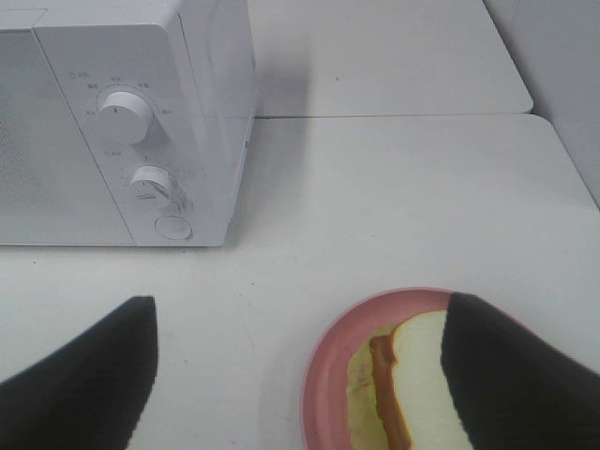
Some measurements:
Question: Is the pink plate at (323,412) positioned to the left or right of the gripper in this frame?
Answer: The answer is right.

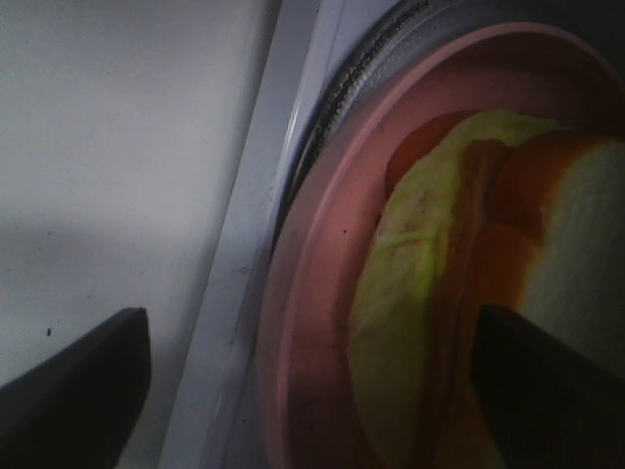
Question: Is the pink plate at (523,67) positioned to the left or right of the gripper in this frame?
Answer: The answer is right.

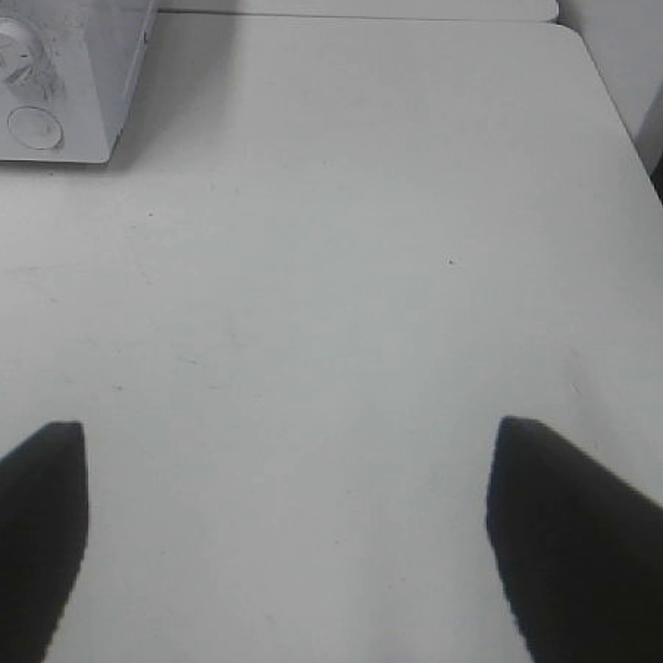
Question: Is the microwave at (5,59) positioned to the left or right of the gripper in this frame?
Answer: The answer is left.

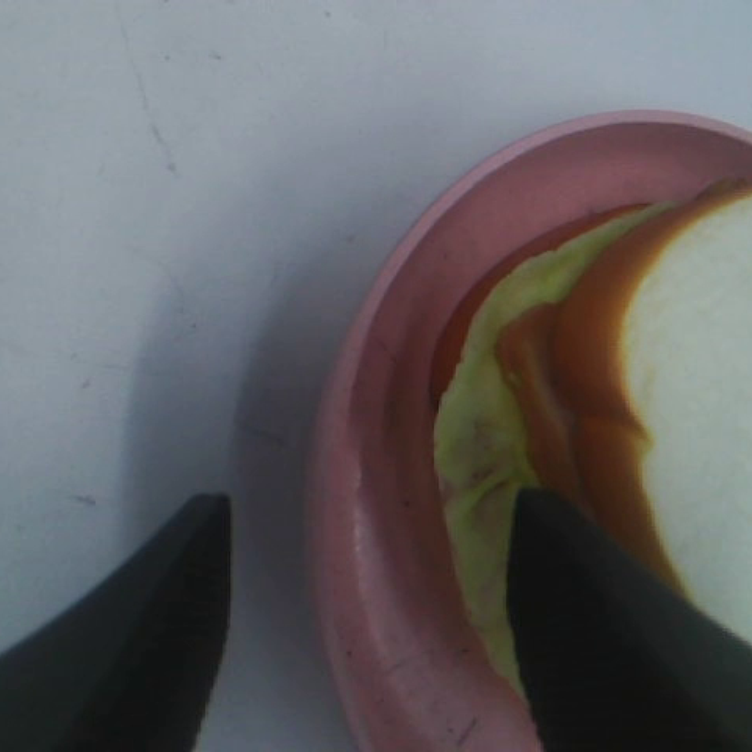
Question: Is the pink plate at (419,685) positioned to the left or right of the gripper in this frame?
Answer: The answer is right.

